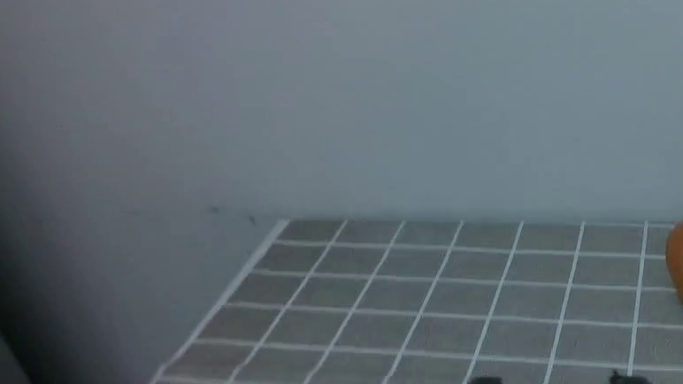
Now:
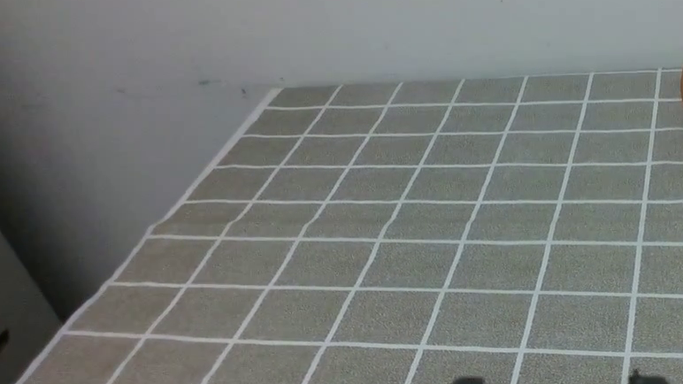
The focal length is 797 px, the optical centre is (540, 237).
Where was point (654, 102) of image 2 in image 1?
[640, 258]
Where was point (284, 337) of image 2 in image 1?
out of view
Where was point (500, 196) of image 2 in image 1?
[495, 352]
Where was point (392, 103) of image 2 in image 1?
[394, 244]
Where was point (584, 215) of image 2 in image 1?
[574, 378]
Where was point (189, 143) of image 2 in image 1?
[195, 261]
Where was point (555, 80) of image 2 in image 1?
[549, 228]
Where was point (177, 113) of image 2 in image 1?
[186, 234]
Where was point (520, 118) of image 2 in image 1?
[515, 267]
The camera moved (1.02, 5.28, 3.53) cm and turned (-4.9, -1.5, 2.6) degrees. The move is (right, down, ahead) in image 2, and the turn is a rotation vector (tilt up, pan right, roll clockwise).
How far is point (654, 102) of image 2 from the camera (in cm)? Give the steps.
Match in image 1: (640, 258)
Lens distortion: small
Corrected for the turn = (640, 258) rotated by (4.9, 1.5, -2.6) degrees = (661, 185)
Parallax in y = 185 - 102 = 83 px
Pixels from centre = 185 - 237 = -52 px
Depth = (focal length * move down - pixels from centre * move ahead) / parallax = (797 * 5.28 - (-52) * 3.53) / 83 = (4208.16 - (-183.56)) / 83 = 4391.72 / 83 = 52.9 cm
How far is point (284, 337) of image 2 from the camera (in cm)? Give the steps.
Match in image 1: out of view, so can't triangulate
Depth by eye: about 38.0 cm
